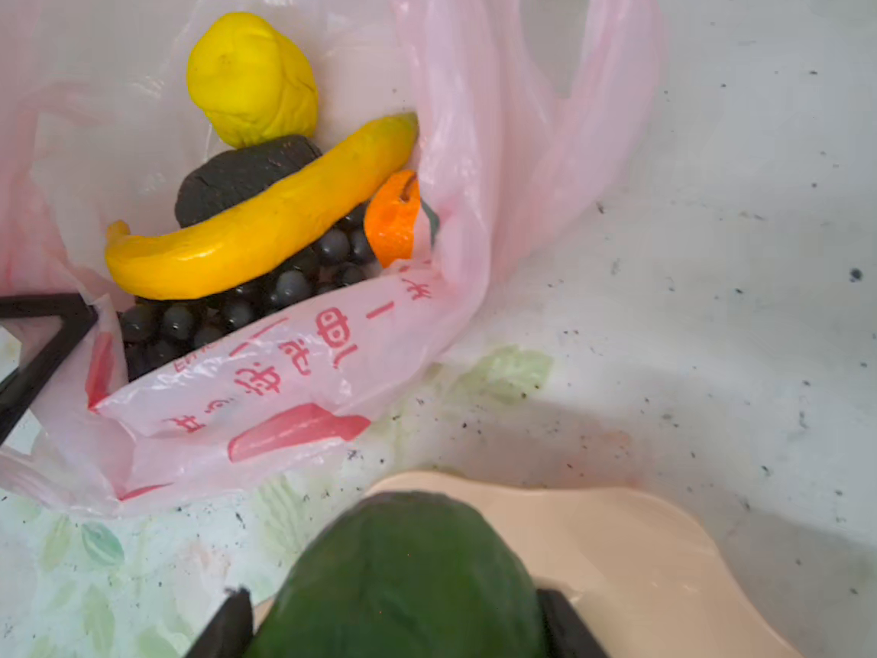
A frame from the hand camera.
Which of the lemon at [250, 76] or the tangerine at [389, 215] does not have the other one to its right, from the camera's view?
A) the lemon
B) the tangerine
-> B) the tangerine
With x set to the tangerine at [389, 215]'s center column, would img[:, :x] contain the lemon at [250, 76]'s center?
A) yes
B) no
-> A) yes
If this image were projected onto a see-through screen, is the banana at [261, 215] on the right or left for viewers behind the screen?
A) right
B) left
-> A) right
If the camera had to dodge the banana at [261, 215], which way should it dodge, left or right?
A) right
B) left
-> A) right
